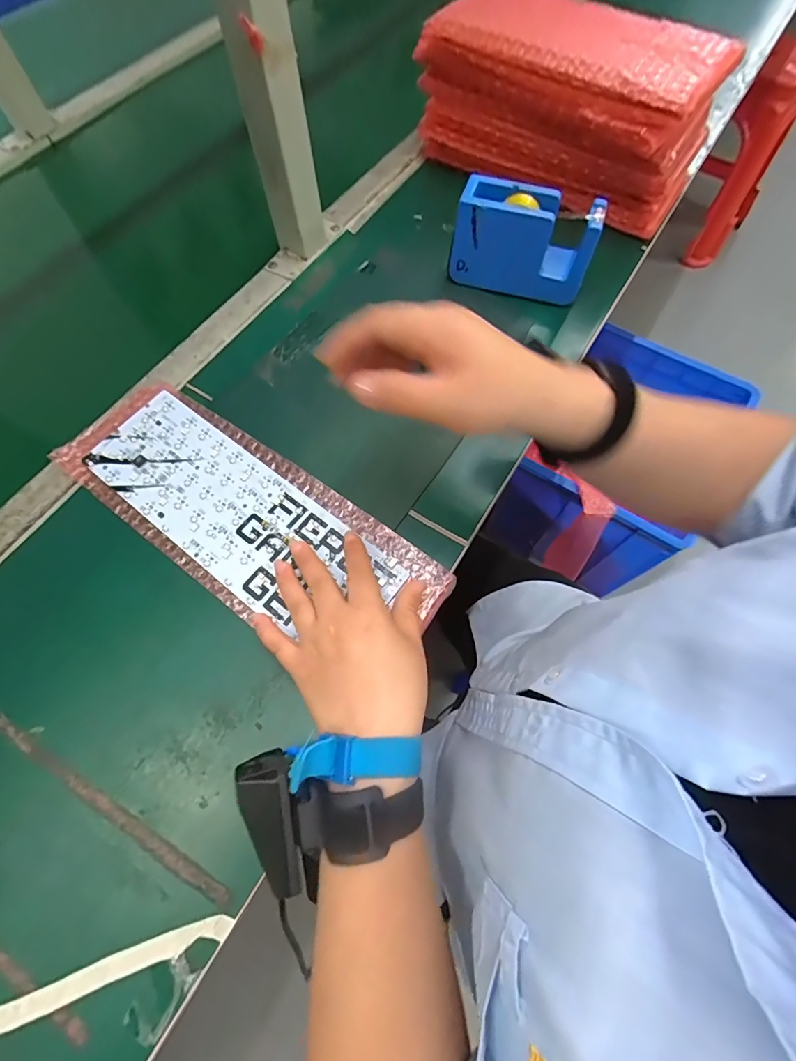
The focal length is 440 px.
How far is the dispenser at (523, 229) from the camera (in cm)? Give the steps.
Opposite edges: (454, 225), (594, 253)
Actual size ≈ 14.0 cm
Apparent size = sqrt((594 - 454)^2 + (253 - 225)^2) = 143 px
Depth = focal length * actual size / apparent size = 440 * 14.0 / 143 = 43.1 cm
